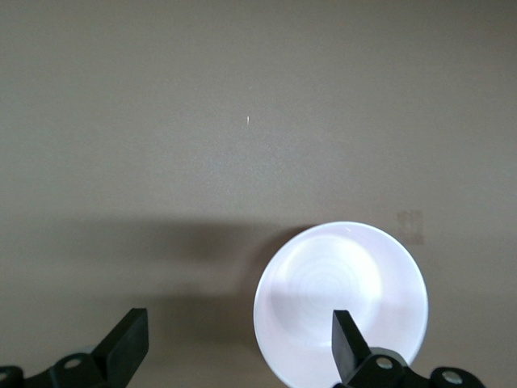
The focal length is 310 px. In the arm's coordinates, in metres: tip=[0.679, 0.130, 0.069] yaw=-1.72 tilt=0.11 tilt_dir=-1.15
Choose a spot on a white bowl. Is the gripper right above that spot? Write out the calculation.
White bowl: at (340, 266)
Spot straight below the gripper: (238, 276)
Offset right in the image ≈ 0.080 m
Offset up in the image ≈ 0.004 m
Image right, in the arm's axes = (cos(yaw), sin(yaw)) = (cos(-1.72), sin(-1.72)) = (-0.149, -0.989)
Image up, in the arm's axes = (-sin(yaw), cos(yaw)) = (0.989, -0.149)
Move = offset right · image right + offset up · image up = 0.080 · (-0.149, -0.989) + 0.004 · (0.989, -0.149) = (-0.008, -0.080) m
Target = tip + move = (0.679, 0.130) + (-0.008, -0.080) = (0.671, 0.050) m
Length of the move = √((-0.008)² + (-0.080)²) = 0.080 m
Lined up (within 0.02 m)? 0.080 ≥ 0.02, so no
